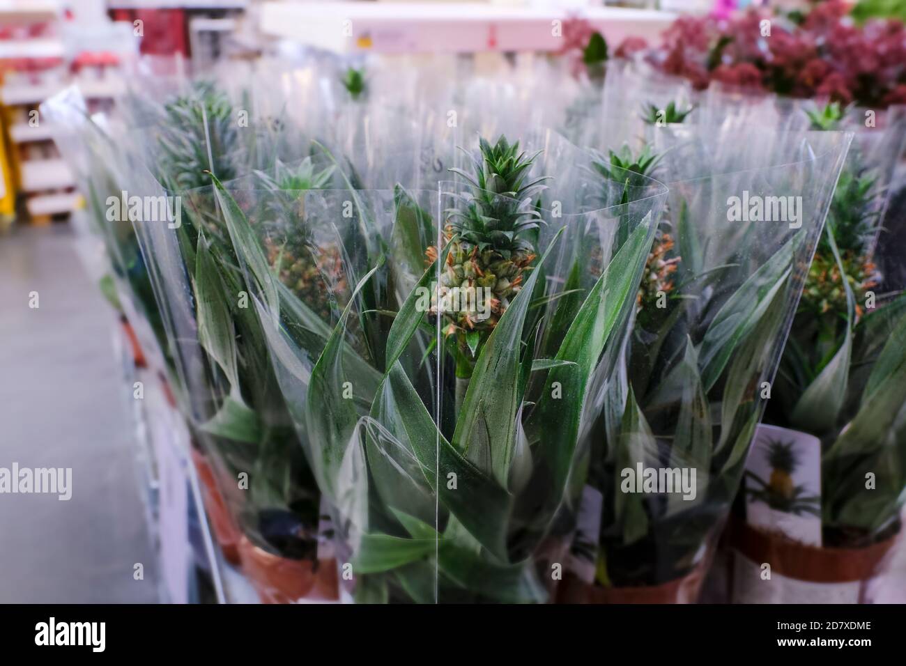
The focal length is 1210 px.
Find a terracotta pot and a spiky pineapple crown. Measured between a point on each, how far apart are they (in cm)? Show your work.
Terracotta pot: pixel (809, 555), depth ≈ 103.4 cm
Spiky pineapple crown: pixel (498, 200), depth ≈ 83.8 cm
Offset across the image ≈ 39.3 cm
Depth offset = 103.4 − 83.8 = 19.6 cm
Total distance = √(offset across the image² + depth offset²) = √(39.3² + 19.6²) = 43.9 cm
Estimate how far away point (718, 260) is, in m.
0.954
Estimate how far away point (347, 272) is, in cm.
89.2
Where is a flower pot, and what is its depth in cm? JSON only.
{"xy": [633, 593], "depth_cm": 99.9}
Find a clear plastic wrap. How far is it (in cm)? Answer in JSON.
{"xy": [697, 358], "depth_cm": 95.1}
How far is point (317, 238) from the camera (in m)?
0.894
